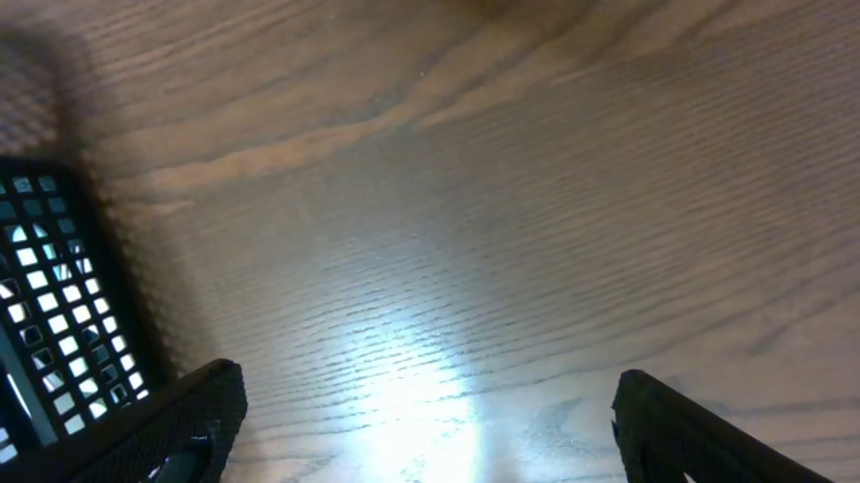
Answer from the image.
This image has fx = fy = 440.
Input: Do you know how far the fingertips are from the black basket at (82, 361) in meters?
Output: 0.224
